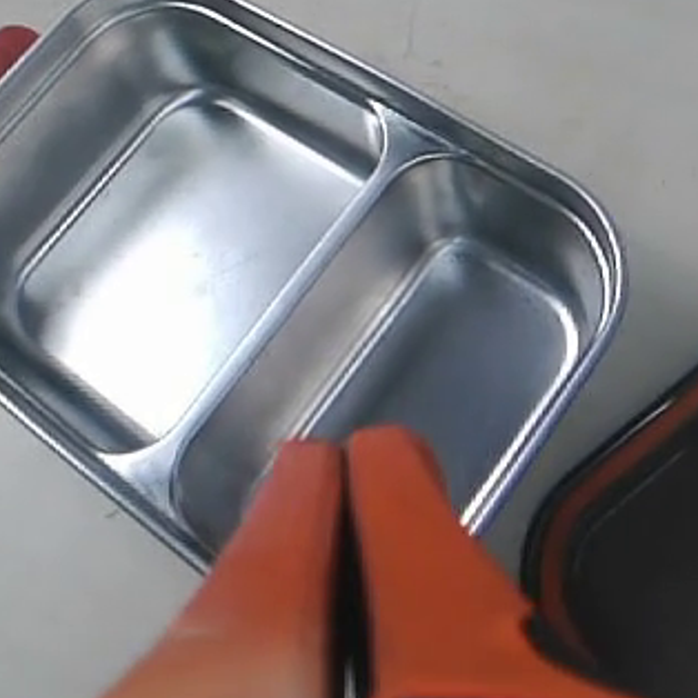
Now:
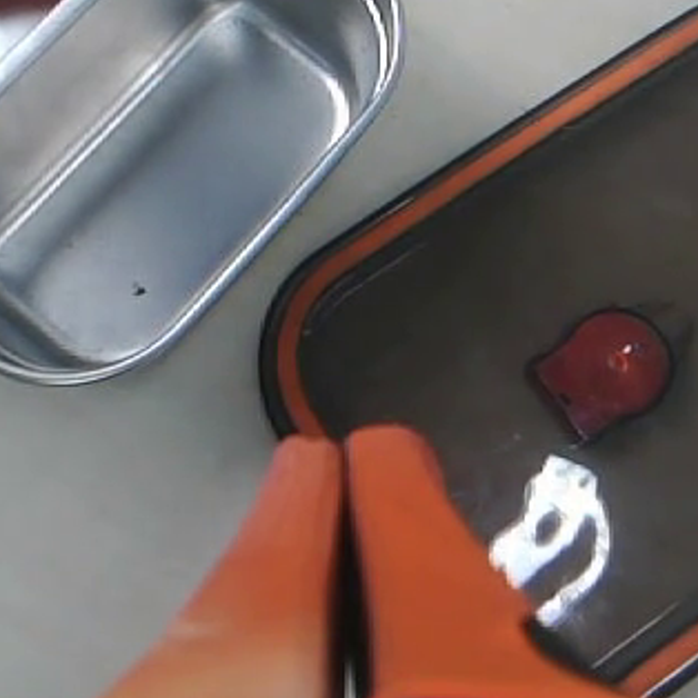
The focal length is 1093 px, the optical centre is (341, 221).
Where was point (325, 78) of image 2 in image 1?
[550, 300]
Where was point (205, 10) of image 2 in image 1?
[428, 247]
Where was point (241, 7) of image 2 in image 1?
[461, 241]
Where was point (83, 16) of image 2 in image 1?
[321, 276]
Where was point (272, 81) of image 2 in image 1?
[497, 308]
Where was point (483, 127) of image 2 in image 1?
out of view
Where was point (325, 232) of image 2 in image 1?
[571, 454]
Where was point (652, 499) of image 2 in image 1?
out of view
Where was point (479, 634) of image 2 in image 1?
on the gripper
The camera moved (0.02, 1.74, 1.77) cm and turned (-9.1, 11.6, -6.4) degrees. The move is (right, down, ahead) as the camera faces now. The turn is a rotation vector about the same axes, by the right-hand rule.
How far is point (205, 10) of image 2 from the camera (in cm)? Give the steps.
Same point in image 1: (428, 247)
Lens distortion: small
Corrected for the turn = (428, 247) rotated by (9.1, -11.6, 6.4) degrees = (212, 69)
Shift in y = 69 - 10 = 59 px
Pixels from centre = 69 - 221 = -152 px
Depth = (focal length * move down - pixels from centre * move ahead) / shift = (1093 * 1.74 - (-152) * 1.77) / 59 = (1901.82 - (-269.04)) / 59 = 2170.86 / 59 = 36.8 cm
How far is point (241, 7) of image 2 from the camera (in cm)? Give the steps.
Same point in image 1: (461, 241)
Lens distortion: small
Corrected for the turn = (461, 241) rotated by (9.1, -11.6, 6.4) degrees = (246, 67)
Shift in y = 67 - 7 = 60 px
Pixels from centre = 67 - 221 = -154 px
Depth = (focal length * move down - pixels from centre * move ahead) / shift = (1093 * 1.74 - (-154) * 1.77) / 60 = (1901.82 - (-272.58)) / 60 = 2174.4 / 60 = 36.2 cm
